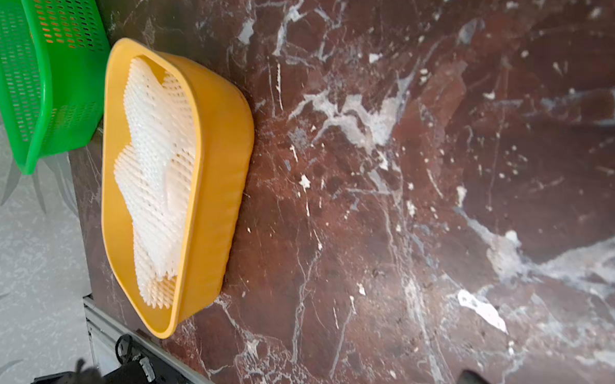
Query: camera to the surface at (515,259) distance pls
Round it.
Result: That's 0.19 m.
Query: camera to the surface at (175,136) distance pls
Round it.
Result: That's 0.24 m.
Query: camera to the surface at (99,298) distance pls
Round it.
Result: That's 0.64 m.
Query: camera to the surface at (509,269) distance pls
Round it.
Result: That's 0.19 m.
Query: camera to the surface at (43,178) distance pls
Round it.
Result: That's 0.65 m.
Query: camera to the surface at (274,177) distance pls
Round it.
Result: That's 0.28 m.
